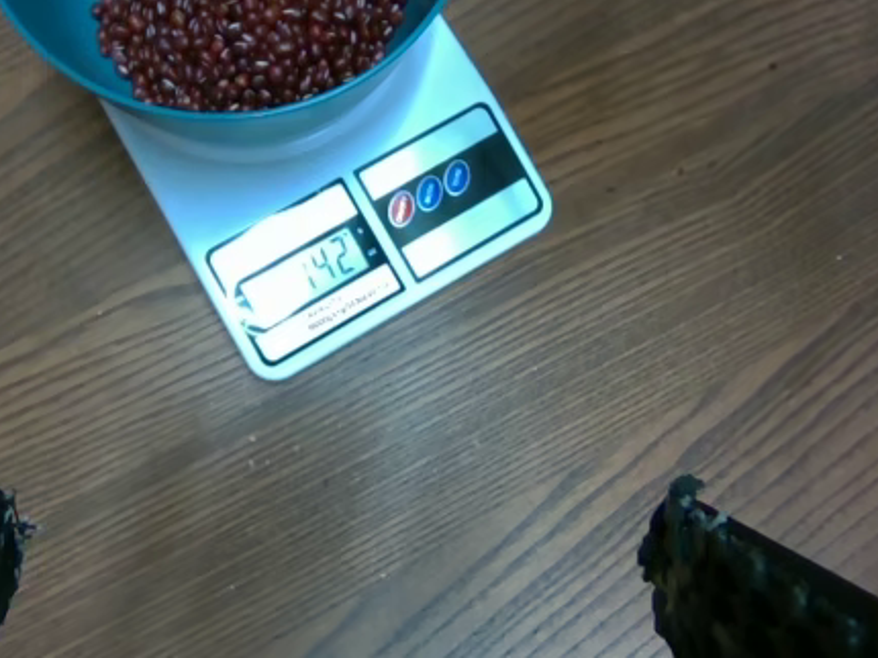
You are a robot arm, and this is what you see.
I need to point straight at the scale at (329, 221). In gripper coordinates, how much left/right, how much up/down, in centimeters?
Go 0.6 centimeters left and 2.7 centimeters down.
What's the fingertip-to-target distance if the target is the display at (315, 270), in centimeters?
About 19.5 centimeters from the display at (315, 270).
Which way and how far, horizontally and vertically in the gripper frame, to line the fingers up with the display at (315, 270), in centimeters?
You'd move 1.2 centimeters left and 4.5 centimeters down.
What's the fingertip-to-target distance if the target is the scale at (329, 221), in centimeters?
About 20.2 centimeters from the scale at (329, 221).
